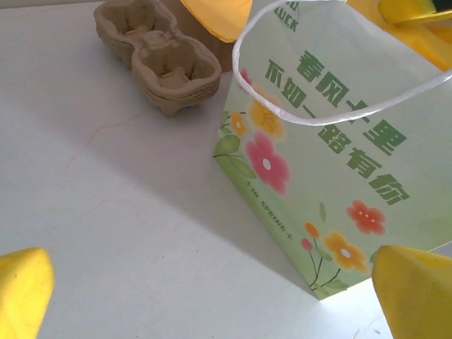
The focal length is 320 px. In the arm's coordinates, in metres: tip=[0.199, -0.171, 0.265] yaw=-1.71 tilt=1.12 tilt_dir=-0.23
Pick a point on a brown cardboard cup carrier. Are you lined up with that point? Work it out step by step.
Brown cardboard cup carrier: pixel (161, 56)
Where the gripper would land if lowered straight down: below the picture
Offset right in the picture ~ -0.032 m
Offset up in the picture ~ 0.336 m
Picture right, in the arm's axes = (cos(yaw), sin(yaw)) = (cos(-1.71), sin(-1.71)) = (-0.139, -0.990)
Picture up, in the arm's axes = (-sin(yaw), cos(yaw)) = (0.990, -0.139)
Move = offset right * picture right + offset up * picture up = -0.032 * (-0.139, -0.990) + 0.336 * (0.990, -0.139) = (0.337, -0.015) m
Goal = tip + move = (0.199, -0.171) + (0.337, -0.015) = (0.536, -0.186) m
Length of the move = sqrt(0.337**2 + (-0.015)**2) = 0.337 m
Lined up (within 0.02 m)? 0.337 >= 0.02, so no
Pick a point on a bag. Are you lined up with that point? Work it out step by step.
Bag: pixel (337, 161)
Where the gripper would land if lowered straight down: below the picture
Offset right in the picture ~ 0.110 m
Offset up in the picture ~ 0.104 m
Picture right, in the arm's axes = (cos(yaw), sin(yaw)) = (cos(-1.71), sin(-1.71)) = (-0.139, -0.990)
Picture up, in the arm's axes = (-sin(yaw), cos(yaw)) = (0.990, -0.139)
Move = offset right * picture right + offset up * picture up = 0.110 * (-0.139, -0.990) + 0.104 * (0.990, -0.139) = (0.088, -0.123) m
Goal = tip + move = (0.199, -0.171) + (0.088, -0.123) = (0.287, -0.294) m
Length of the move = sqrt(0.088**2 + (-0.123)**2) = 0.151 m
Lined up (within 0.02 m)? 0.151 >= 0.02, so no
